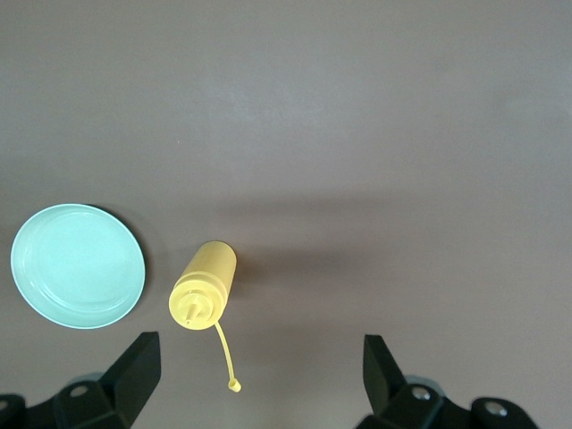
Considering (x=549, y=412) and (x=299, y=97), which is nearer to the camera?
(x=299, y=97)

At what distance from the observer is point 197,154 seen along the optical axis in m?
0.514

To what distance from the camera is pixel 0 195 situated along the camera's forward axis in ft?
1.700

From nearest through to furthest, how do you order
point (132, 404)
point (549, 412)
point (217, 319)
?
point (132, 404)
point (217, 319)
point (549, 412)

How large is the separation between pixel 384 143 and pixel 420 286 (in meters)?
0.240

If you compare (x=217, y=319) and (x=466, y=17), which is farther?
(x=466, y=17)

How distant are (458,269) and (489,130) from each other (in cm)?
22.2

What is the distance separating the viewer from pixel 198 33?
1.578 ft

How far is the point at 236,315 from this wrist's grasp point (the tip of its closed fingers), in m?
0.423

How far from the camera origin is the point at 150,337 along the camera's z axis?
0.462ft

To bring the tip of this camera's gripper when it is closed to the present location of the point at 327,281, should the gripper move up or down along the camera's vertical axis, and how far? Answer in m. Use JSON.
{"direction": "down", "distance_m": 0.045}

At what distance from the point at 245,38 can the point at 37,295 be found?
501 mm

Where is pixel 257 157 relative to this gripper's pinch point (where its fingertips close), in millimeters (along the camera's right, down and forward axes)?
(-34, -147, 353)

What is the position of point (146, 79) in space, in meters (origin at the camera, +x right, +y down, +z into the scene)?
(-0.203, -0.196, 0.491)

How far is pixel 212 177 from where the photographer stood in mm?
521

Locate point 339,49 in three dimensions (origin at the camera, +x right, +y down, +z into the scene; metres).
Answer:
(0.073, -0.237, 0.490)

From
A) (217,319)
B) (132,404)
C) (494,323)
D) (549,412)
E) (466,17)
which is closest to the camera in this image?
(132,404)

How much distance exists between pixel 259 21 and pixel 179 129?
0.624 feet

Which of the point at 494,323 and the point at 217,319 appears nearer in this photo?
the point at 217,319

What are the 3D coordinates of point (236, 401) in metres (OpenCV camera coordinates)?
(-0.090, 0.324, 0.600)

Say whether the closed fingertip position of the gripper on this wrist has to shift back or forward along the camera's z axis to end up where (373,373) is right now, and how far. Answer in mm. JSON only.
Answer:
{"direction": "back", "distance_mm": 34}

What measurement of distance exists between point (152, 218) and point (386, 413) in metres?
0.499

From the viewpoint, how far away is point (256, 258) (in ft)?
1.798

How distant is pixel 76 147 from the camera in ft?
1.665

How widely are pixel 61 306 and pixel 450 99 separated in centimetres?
68.0

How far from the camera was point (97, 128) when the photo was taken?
19.80 inches

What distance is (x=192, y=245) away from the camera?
0.542 meters
